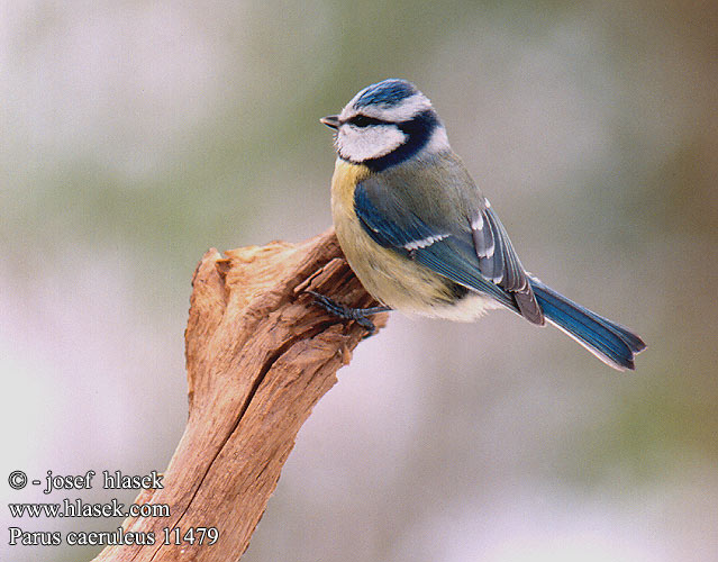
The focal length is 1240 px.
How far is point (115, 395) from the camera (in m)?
0.416
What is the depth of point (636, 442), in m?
0.422
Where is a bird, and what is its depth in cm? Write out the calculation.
Position in the image: (434, 227)
Opposite edges: (323, 119), (623, 369)
Size in the image = √((623 - 323)² + (369 - 119)²) = 391 px
Physical size ≈ 11.0 cm
Distance from the camera = focal length × physical size / size in the image = 1240 × 11.0 / 391 = 34.9 cm
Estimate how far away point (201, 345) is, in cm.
34.1
